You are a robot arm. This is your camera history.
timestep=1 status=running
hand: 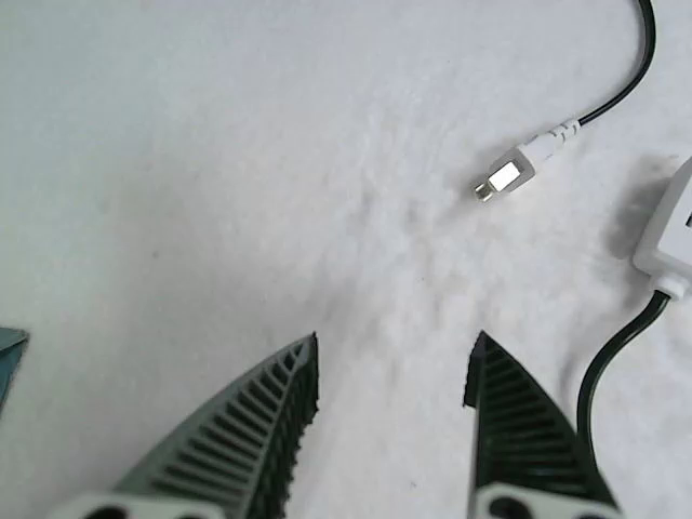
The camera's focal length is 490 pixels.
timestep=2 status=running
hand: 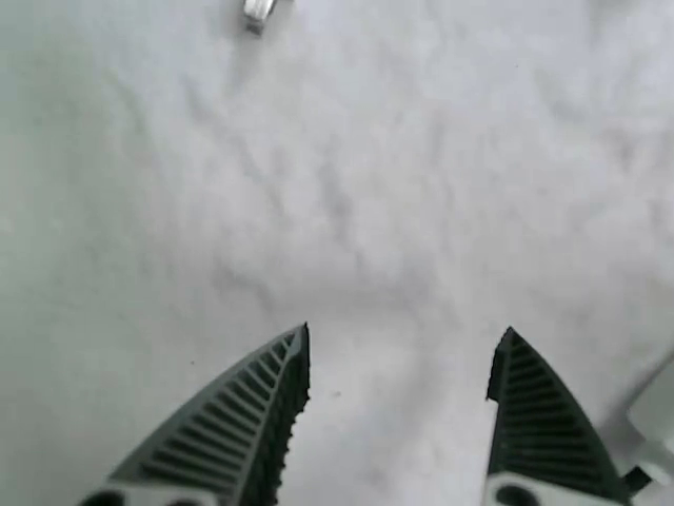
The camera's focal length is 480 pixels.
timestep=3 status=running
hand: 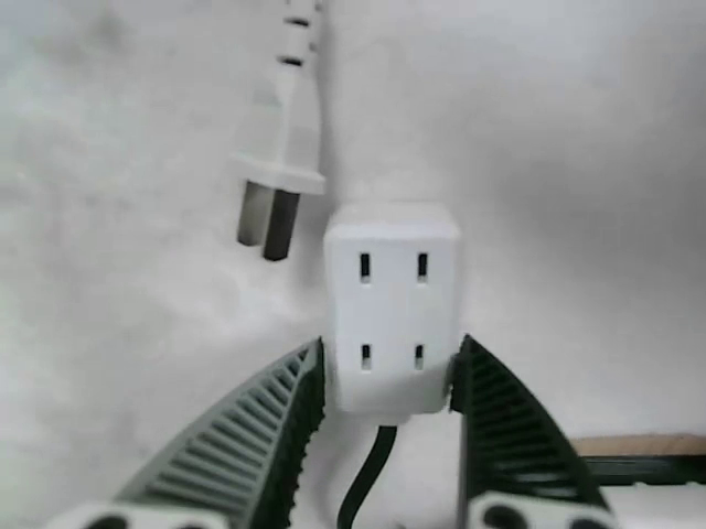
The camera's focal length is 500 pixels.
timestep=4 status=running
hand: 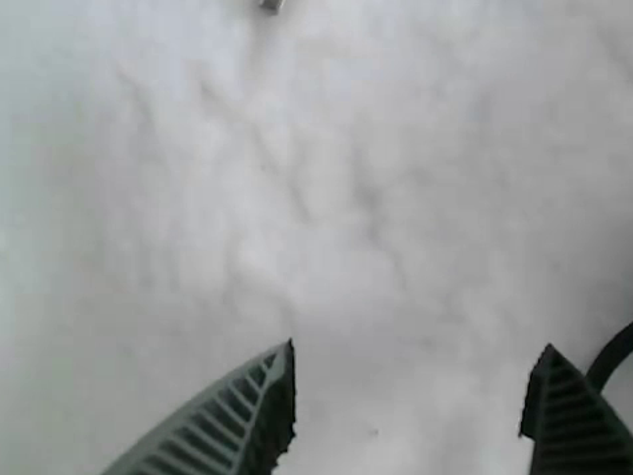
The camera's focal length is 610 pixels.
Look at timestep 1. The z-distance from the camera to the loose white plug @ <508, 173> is 169 mm.
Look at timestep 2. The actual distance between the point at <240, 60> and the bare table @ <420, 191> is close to 59 mm.
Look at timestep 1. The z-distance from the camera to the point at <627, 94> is 188 mm.
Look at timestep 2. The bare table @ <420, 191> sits 127 mm from the camera.
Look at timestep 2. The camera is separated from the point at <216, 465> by 83 mm.
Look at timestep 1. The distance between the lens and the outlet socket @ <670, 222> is 157 mm.
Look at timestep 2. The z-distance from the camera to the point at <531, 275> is 127 mm.
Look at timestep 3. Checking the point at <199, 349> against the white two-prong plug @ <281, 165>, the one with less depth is the white two-prong plug @ <281, 165>.
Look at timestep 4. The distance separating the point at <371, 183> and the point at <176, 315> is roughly 59 mm.
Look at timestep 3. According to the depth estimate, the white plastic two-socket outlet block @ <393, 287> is 104 mm from the camera.
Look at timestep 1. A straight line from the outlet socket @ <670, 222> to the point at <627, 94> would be 59 mm long.
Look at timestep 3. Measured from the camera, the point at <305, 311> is 122 mm away.
